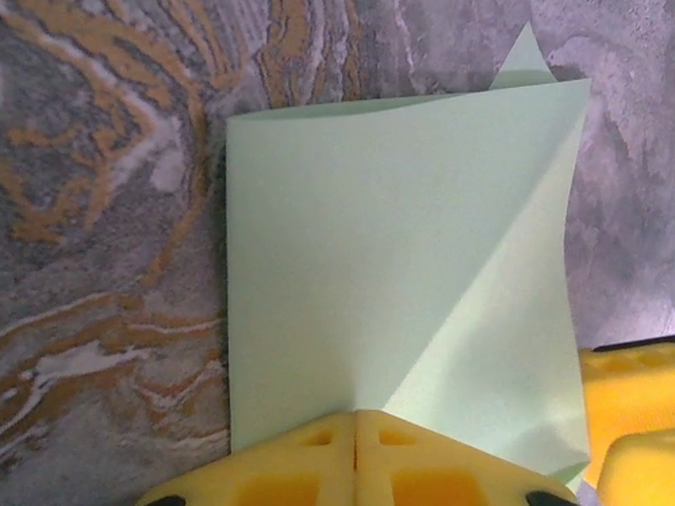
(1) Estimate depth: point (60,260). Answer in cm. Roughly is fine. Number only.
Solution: 5
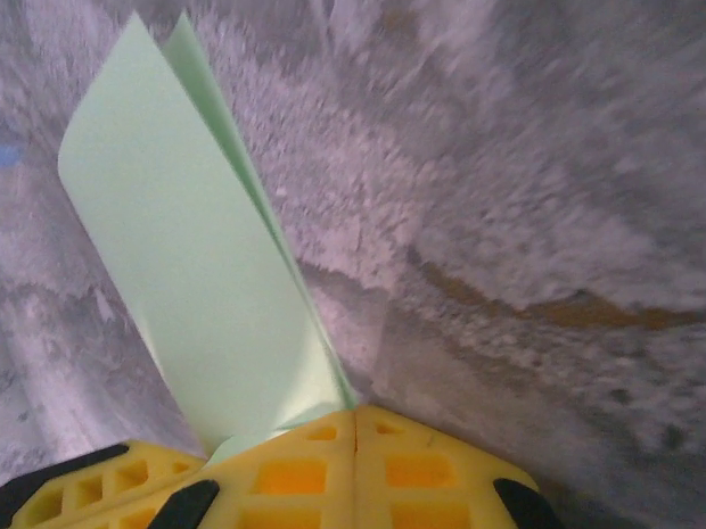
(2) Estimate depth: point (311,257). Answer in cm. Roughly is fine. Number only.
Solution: 9
